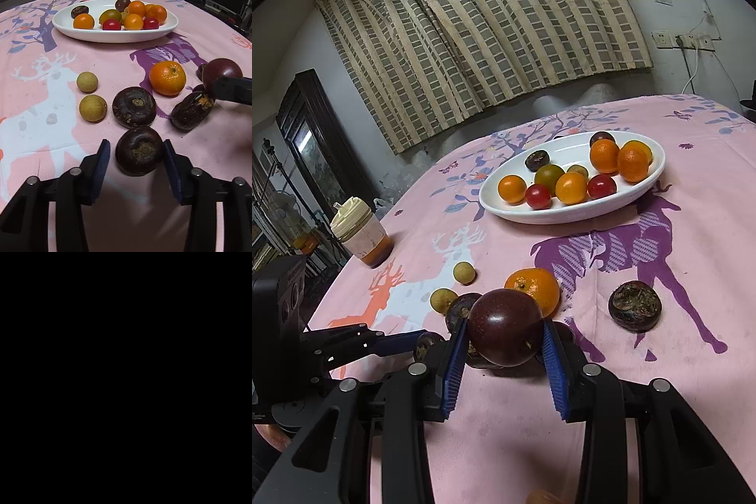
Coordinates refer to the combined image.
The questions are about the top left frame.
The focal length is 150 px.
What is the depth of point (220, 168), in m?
0.12
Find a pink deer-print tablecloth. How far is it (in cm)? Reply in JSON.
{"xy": [16, 92], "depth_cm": 14.5}
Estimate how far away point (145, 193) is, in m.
0.10
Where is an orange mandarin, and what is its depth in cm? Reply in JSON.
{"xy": [167, 78], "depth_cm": 15.4}
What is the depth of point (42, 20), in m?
0.28
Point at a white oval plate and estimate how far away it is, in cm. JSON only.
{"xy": [89, 35], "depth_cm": 18.5}
